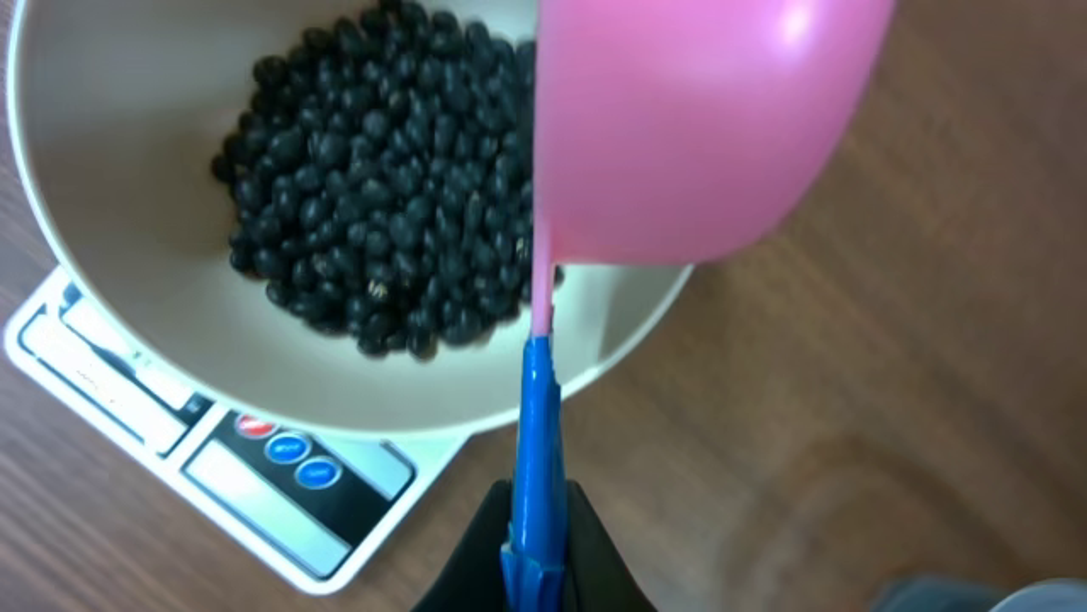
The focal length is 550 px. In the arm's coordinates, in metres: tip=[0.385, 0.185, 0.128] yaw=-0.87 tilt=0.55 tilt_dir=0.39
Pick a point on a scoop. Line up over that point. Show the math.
Scoop: pixel (700, 90)
Going straight down, the gripper lands at: (477, 420)
Error right in the picture ≈ 0.019 m
Error up in the picture ≈ 0.064 m
Picture right, in the arm's axes = (cos(yaw), sin(yaw)) = (cos(-0.87), sin(-0.87)) = (0.645, -0.764)
Picture up, in the arm's axes = (-sin(yaw), cos(yaw)) = (0.764, 0.645)
Move = error right · picture right + error up · picture up = 0.019 · (0.645, -0.764) + 0.064 · (0.764, 0.645) = (0.061, 0.027) m
Target = tip + move = (0.385, 0.185) + (0.061, 0.027) = (0.446, 0.212) m
Distance to move = √(0.061² + 0.027²) = 0.067 m
Lined up before the move (within 0.02 m)? 0.067 ≥ 0.02, so no
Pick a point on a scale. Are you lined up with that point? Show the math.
Scale: pixel (308, 493)
Going straight down, the gripper lands at: (477, 420)
Error right in the picture ≈ -0.063 m
Error up in the picture ≈ -0.024 m
Picture right, in the arm's axes = (cos(yaw), sin(yaw)) = (cos(-0.87), sin(-0.87)) = (0.645, -0.764)
Picture up, in the arm's axes = (-sin(yaw), cos(yaw)) = (0.764, 0.645)
Move = error right · picture right + error up · picture up = -0.063 · (0.645, -0.764) + (-0.024) · (0.764, 0.645) = (-0.059, 0.033) m
Target = tip + move = (0.385, 0.185) + (-0.059, 0.033) = (0.326, 0.218) m
Distance to move = √((-0.059)² + 0.033²) = 0.068 m
Lined up (within 0.02 m)? 0.068 ≥ 0.02, so no
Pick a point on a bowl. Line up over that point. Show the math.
Bowl: pixel (129, 84)
Going straight down, the gripper lands at: (477, 420)
Error right in the picture ≈ -0.100 m
Error up in the picture ≈ 0.096 m
Picture right, in the arm's axes = (cos(yaw), sin(yaw)) = (cos(-0.87), sin(-0.87)) = (0.645, -0.764)
Picture up, in the arm's axes = (-sin(yaw), cos(yaw)) = (0.764, 0.645)
Move = error right · picture right + error up · picture up = -0.100 · (0.645, -0.764) + 0.096 · (0.764, 0.645) = (0.009, 0.138) m
Target = tip + move = (0.385, 0.185) + (0.009, 0.138) = (0.394, 0.323) m
Distance to move = √(0.009² + 0.138²) = 0.138 m
Lined up before the move (within 0.02 m)? 0.138 ≥ 0.02, so no
